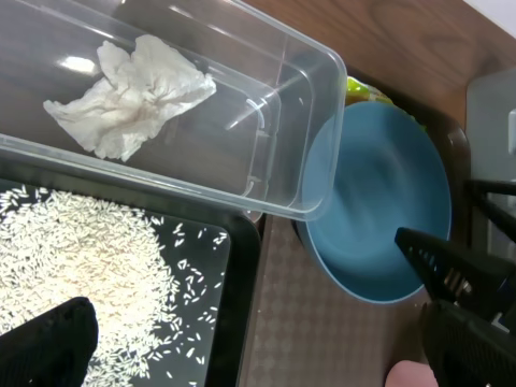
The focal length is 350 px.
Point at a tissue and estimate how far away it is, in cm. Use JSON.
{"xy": [152, 86], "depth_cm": 27.1}
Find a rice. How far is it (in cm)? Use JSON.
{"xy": [68, 246], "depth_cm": 26.0}
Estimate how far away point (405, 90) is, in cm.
45.6
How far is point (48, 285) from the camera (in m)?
0.252
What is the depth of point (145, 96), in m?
0.269
